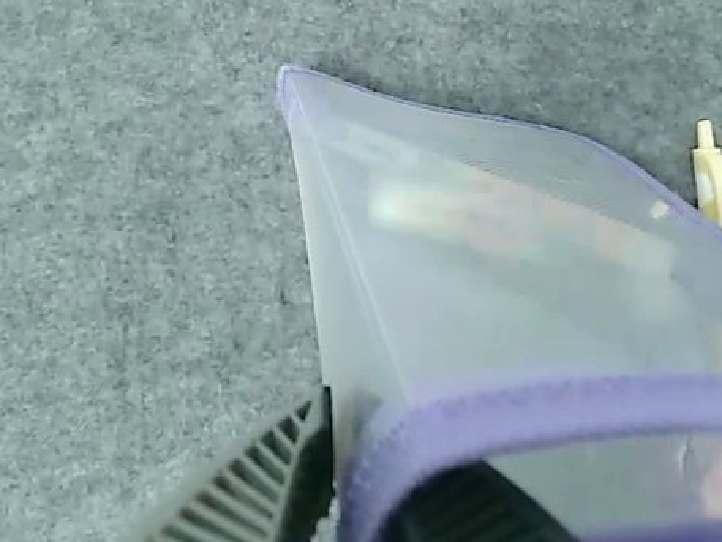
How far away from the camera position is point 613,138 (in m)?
0.29

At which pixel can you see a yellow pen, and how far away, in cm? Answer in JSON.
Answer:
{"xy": [710, 176], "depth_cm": 28.3}

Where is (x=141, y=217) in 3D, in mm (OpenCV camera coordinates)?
(-88, -21, 292)

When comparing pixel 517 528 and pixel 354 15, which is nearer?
pixel 517 528

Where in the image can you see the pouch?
[520, 312]

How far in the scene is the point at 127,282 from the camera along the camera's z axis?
28.8 centimetres

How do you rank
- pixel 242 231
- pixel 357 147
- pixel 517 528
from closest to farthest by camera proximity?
1. pixel 517 528
2. pixel 357 147
3. pixel 242 231

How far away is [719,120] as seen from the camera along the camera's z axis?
0.29 metres

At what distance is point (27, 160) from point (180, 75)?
0.231ft

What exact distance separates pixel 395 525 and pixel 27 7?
288mm

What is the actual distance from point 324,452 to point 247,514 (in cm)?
2.8

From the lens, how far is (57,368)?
0.28m

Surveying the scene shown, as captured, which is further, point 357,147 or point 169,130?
point 169,130

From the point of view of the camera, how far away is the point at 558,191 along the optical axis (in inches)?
10.28

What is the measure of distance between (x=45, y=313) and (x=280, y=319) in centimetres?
9.2

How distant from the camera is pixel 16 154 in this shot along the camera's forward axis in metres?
0.30

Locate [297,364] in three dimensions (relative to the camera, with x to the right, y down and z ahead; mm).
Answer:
(-25, 37, 282)

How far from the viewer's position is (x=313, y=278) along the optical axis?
27.5cm

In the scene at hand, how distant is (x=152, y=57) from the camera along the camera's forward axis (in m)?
0.30
